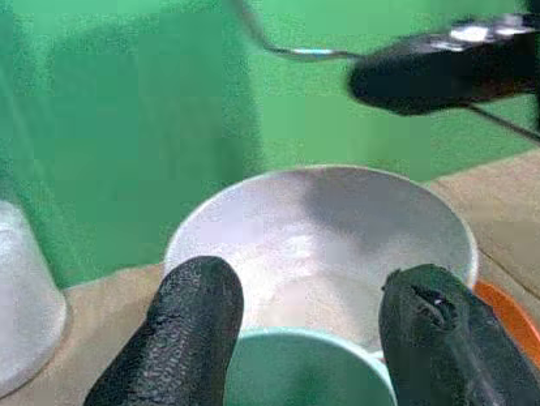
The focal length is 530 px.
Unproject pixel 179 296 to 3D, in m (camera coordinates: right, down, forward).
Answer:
(-0.013, 0.014, 0.079)

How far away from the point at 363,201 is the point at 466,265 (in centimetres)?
8.0

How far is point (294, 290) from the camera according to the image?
334 mm

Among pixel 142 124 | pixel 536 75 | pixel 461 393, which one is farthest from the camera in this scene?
pixel 142 124

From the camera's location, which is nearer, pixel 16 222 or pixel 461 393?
pixel 461 393

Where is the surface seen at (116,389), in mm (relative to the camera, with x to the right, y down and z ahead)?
(-18, 22, 62)

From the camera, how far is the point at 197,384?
0.209 ft

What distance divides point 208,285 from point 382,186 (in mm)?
263

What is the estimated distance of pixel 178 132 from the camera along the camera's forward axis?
382 millimetres

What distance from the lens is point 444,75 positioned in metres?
0.201

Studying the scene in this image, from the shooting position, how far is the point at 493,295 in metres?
0.313

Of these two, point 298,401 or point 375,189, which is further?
point 375,189

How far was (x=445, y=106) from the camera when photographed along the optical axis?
0.210 m

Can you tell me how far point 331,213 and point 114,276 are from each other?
0.181m

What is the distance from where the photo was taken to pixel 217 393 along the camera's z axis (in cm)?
7.2

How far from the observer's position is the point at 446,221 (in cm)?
30.5

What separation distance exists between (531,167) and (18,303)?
16.86 inches

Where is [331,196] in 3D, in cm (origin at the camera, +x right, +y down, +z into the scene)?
(3.9, -0.4, 34.1)

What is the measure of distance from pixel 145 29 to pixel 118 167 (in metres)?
0.095

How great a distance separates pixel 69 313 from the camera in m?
0.377

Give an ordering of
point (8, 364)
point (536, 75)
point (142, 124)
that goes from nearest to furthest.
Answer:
point (536, 75), point (8, 364), point (142, 124)

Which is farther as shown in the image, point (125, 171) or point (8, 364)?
point (125, 171)

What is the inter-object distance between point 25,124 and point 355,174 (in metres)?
0.214
